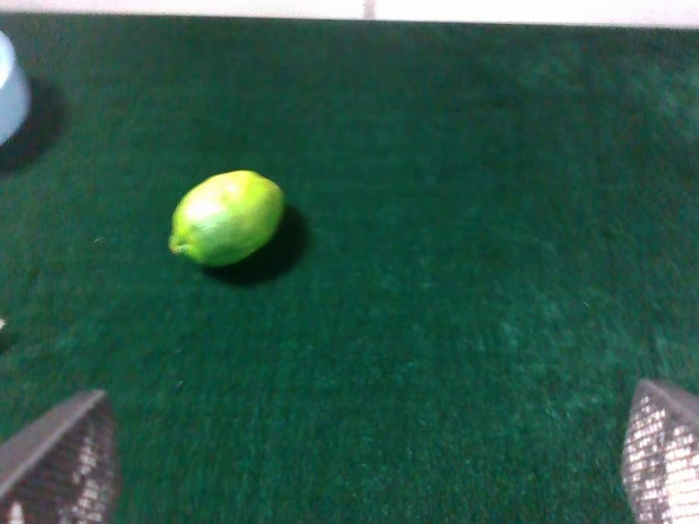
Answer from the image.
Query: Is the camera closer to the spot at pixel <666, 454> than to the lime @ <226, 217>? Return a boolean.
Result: True
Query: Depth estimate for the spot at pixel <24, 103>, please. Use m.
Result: 0.589 metres
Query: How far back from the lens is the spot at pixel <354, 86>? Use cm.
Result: 59.8 centimetres
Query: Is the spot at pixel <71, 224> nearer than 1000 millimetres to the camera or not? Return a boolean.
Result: True
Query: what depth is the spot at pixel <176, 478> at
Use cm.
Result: 44.0 centimetres
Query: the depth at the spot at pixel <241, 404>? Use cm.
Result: 46.3 centimetres
